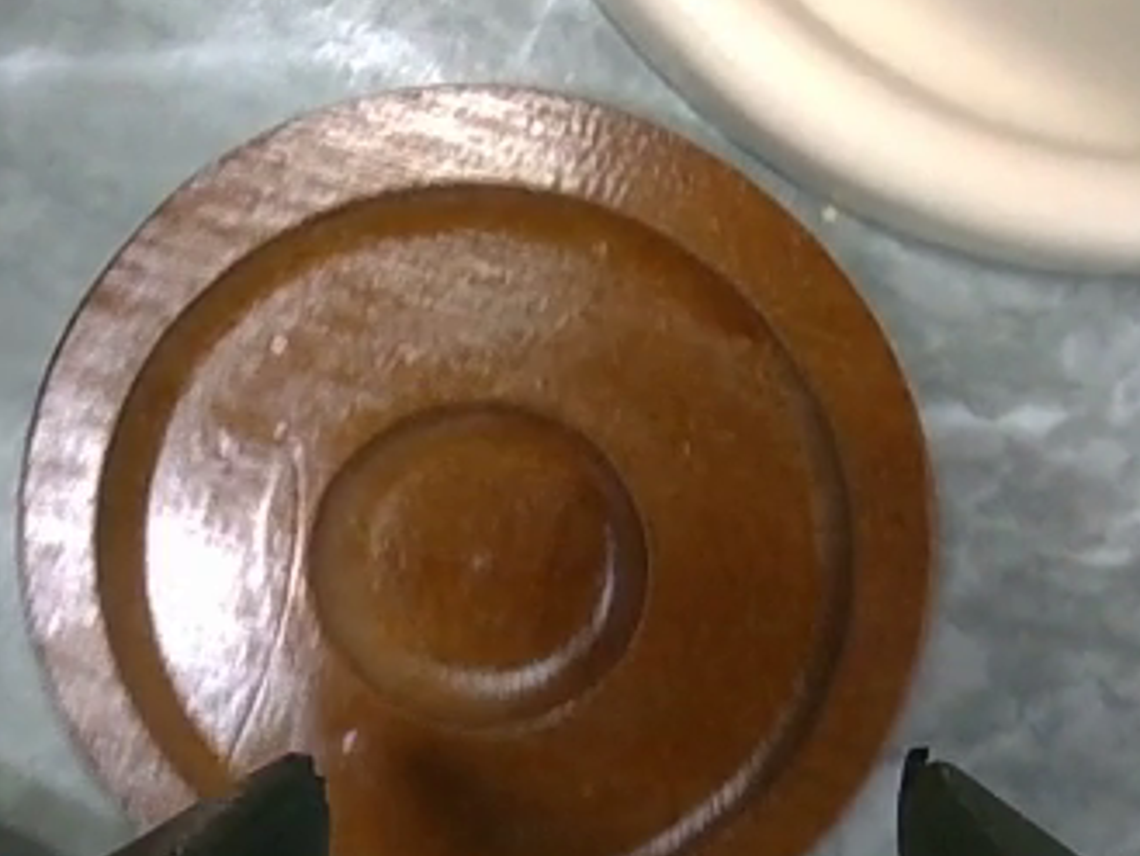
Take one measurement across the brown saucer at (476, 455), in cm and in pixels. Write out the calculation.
True span: about 11.2 cm
Edge pixels: (116, 262), (853, 792)
Apparent span = sqrt((853 - 116)^2 + (792 - 262)^2) = 908 px
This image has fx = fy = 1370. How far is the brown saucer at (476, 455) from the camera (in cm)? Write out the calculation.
Depth = focal length * true span / apparent span = 1370 * 11.2 / 908 = 16.9 cm
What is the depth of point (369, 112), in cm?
15.8
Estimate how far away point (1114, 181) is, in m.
0.153
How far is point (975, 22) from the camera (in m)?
0.152
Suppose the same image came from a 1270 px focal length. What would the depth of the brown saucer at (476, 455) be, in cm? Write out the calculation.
Depth = focal length * true span / apparent span = 1270 * 11.2 / 908 = 15.7 cm
